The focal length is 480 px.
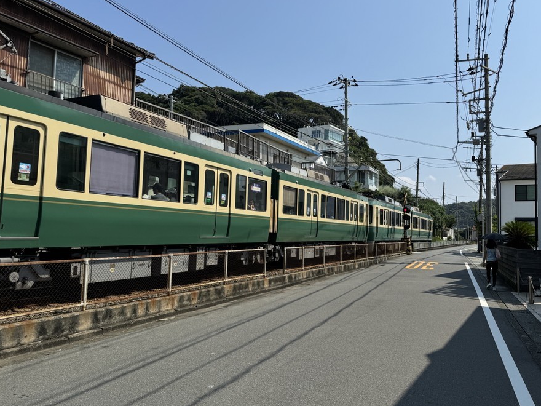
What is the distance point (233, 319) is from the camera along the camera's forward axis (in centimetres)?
874

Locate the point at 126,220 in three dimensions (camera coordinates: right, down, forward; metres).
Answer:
(-2.80, 0.34, 9.36)

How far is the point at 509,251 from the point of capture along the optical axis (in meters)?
15.3

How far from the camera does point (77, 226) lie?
8.25 m

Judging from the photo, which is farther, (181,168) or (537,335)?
(181,168)

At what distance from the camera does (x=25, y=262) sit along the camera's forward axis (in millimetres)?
6457

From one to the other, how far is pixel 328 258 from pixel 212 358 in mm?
14751

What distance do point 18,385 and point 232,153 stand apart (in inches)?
358

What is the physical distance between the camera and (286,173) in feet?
53.9

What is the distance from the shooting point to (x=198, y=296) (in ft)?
32.8

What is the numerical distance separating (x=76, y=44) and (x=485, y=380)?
17.7 metres

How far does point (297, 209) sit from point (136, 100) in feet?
30.0

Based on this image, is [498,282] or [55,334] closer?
[55,334]

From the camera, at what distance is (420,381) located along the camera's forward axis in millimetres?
5260

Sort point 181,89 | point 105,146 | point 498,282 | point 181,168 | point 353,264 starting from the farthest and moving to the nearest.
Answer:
point 181,89 > point 353,264 > point 498,282 > point 181,168 > point 105,146

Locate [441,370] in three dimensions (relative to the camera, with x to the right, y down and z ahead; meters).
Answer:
(2.05, 2.00, 5.71)

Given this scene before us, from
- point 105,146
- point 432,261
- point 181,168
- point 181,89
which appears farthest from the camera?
point 181,89

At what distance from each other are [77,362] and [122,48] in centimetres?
1714

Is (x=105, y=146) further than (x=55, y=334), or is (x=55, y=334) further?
(x=105, y=146)

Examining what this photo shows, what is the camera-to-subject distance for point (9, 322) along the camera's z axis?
660cm

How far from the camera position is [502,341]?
740cm

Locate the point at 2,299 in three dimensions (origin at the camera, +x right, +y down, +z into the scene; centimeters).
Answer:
(-439, 159, 798)

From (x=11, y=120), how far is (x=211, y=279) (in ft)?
22.0
